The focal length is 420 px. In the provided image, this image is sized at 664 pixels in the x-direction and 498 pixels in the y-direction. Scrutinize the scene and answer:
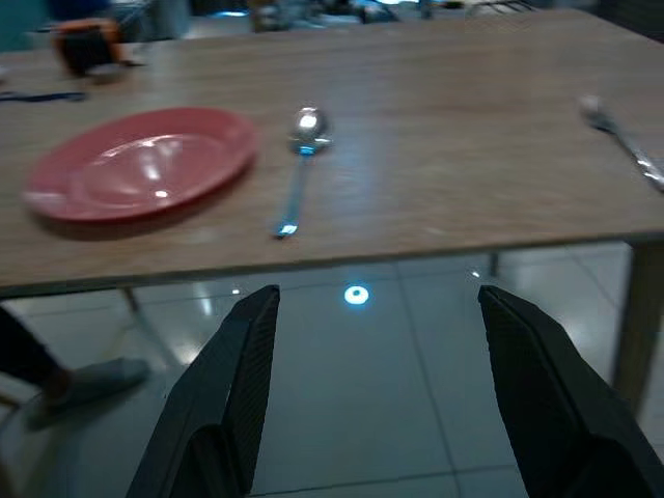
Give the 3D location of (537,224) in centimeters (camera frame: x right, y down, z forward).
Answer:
(14.1, -1.5, 28.5)

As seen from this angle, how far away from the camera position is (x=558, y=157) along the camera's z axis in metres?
0.35

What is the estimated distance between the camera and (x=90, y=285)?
10.81 inches

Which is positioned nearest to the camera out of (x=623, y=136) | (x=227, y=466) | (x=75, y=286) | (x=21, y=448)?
(x=227, y=466)

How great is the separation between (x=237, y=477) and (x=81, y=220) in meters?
0.31

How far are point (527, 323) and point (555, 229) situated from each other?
0.738 feet

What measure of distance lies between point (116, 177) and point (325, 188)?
0.19 meters

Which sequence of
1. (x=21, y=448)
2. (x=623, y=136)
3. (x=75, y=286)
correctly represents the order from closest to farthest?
(x=75, y=286) → (x=623, y=136) → (x=21, y=448)

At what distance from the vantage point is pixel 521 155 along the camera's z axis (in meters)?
0.36

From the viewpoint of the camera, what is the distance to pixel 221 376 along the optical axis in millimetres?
73

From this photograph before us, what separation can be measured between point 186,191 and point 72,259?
0.307 ft

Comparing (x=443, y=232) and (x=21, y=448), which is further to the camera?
(x=21, y=448)

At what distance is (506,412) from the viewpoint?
0.08 m

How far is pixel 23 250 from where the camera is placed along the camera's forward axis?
30.0cm

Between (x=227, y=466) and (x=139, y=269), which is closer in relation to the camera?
(x=227, y=466)

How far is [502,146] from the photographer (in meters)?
0.37

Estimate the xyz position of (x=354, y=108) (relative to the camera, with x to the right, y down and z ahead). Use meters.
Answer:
(0.026, -0.152, 0.460)

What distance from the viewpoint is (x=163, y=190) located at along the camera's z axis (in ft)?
1.15

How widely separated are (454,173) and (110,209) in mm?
276

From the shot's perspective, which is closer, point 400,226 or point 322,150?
point 400,226

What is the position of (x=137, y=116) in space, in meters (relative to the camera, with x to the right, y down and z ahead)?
(-0.201, -0.136, 0.437)

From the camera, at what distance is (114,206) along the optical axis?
0.33 metres

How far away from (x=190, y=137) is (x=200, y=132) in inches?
0.45
